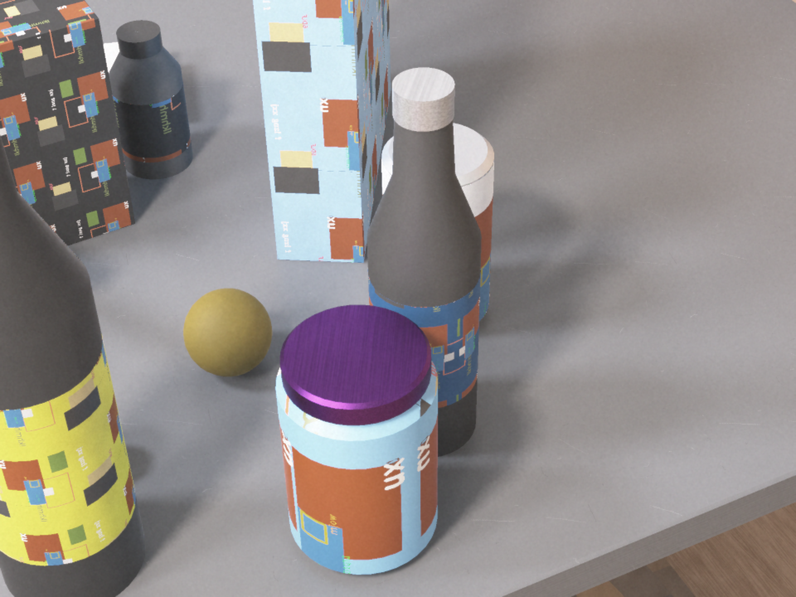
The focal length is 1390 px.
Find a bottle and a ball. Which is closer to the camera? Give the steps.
Bottle: pixel (430, 246), depth ≈ 69.8 cm
Ball: pixel (227, 332), depth ≈ 81.1 cm
Comparison: 69.8 < 81.1
Closer: bottle
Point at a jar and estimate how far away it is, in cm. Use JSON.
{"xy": [359, 438], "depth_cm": 65.9}
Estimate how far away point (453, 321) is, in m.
0.730
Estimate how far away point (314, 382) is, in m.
0.660
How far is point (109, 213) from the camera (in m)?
0.945
